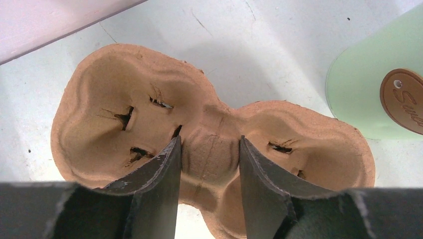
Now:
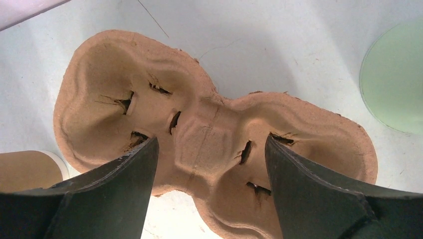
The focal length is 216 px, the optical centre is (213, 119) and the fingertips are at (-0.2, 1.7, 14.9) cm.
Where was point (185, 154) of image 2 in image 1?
[193, 164]
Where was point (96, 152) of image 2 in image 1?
[95, 167]
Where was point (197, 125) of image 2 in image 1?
[204, 134]
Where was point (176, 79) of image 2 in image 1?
[180, 90]
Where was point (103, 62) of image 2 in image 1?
[105, 76]
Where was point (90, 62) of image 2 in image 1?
[93, 75]
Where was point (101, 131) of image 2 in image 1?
[98, 147]
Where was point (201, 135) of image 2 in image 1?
[208, 143]
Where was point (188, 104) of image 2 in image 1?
[190, 116]
